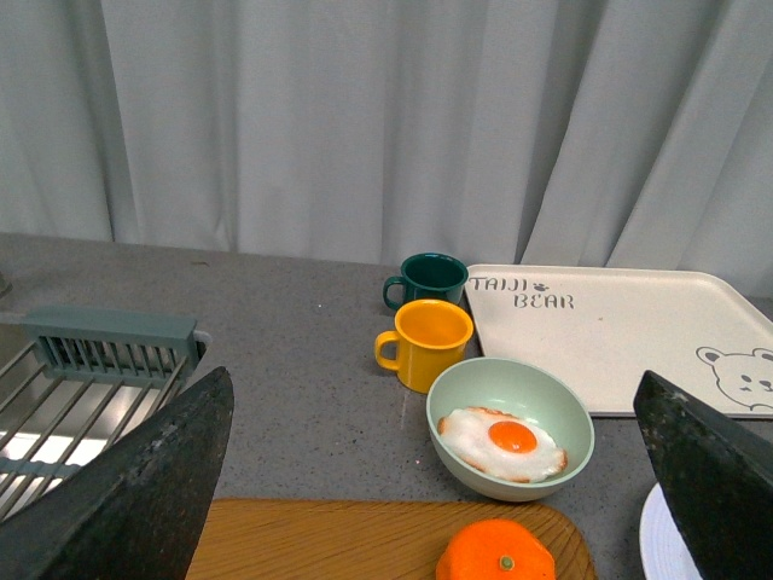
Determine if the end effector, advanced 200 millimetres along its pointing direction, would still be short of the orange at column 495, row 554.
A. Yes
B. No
B
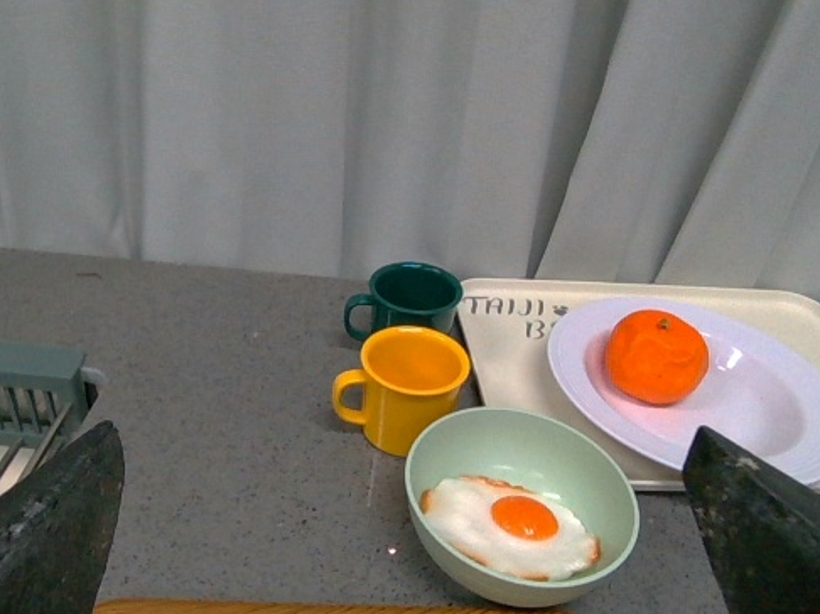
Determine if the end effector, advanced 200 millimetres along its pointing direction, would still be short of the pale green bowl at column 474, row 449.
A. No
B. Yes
B
